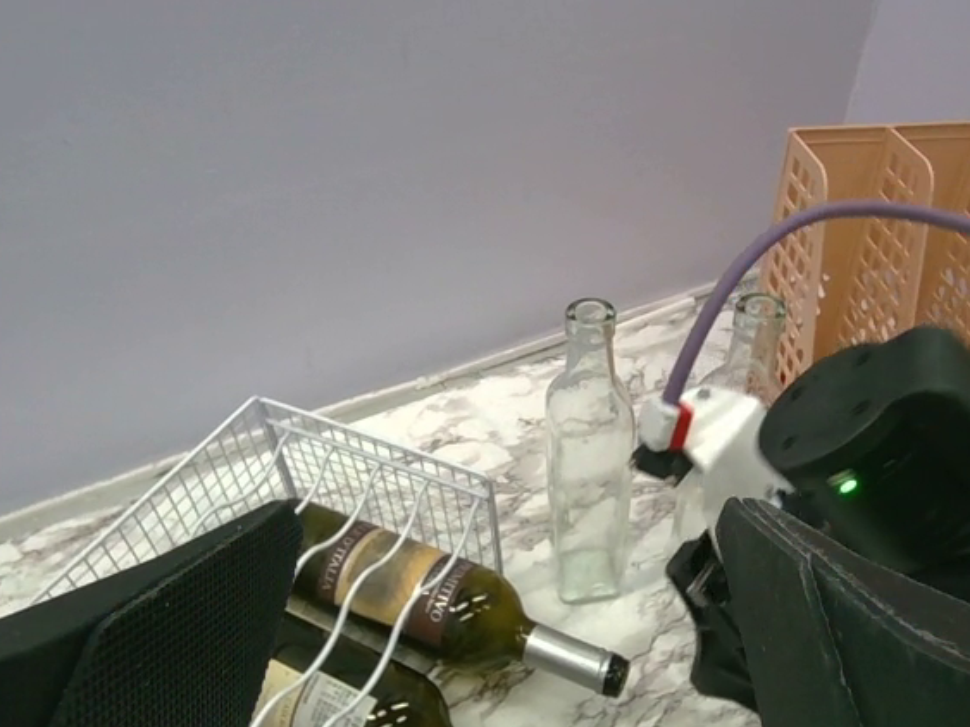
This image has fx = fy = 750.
Q1. When passing the wine bottle at pixel <471, 626> over to the label at pixel <317, 700>, does the object travel rightward in the photo?
A1. no

Q2. If someone behind the camera can't find the wine bottle at pixel <471, 626>, should I say check to the left or right of the label at pixel <317, 700>?
A2. right

